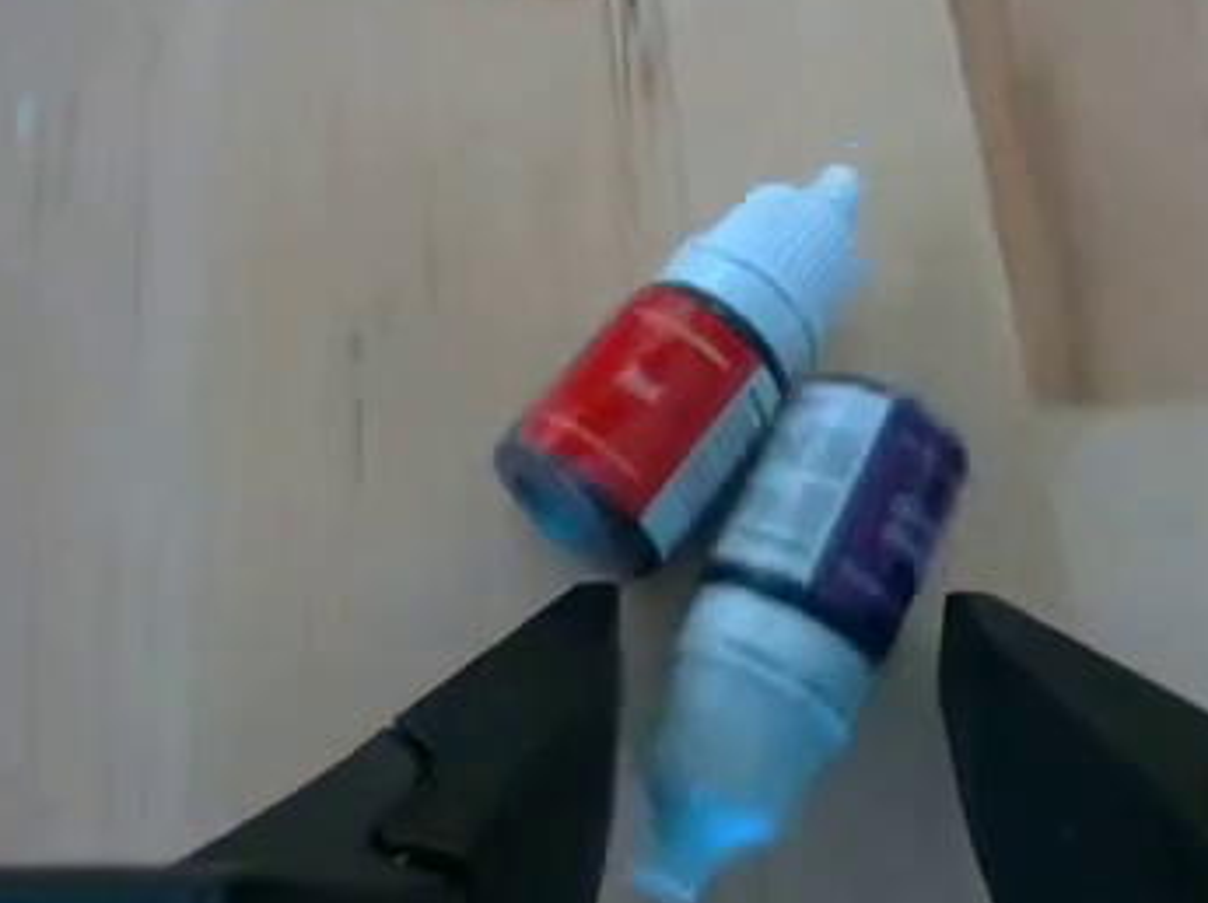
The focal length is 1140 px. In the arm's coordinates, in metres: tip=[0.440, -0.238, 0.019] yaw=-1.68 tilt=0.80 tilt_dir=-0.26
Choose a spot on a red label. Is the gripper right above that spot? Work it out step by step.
Red label: at (646, 414)
Going straight down, the gripper lands at: (802, 649)
Error right in the picture: about -0.016 m
Error up in the picture: about 0.019 m
Picture right, in the arm's axes = (cos(yaw), sin(yaw)) = (cos(-1.68), sin(-1.68)) = (-0.109, -0.994)
Picture up, in the arm's axes = (-sin(yaw), cos(yaw)) = (0.994, -0.109)
Move = error right * picture right + error up * picture up = -0.016 * (-0.109, -0.994) + 0.019 * (0.994, -0.109) = (0.021, 0.014) m
New position = tip + move = (0.440, -0.238) + (0.021, 0.014) = (0.461, -0.224) m
Distance to move = sqrt(0.021^2 + 0.014^2) = 0.025 m
Lined up (within 0.02 m)? 0.025 >= 0.02, so no
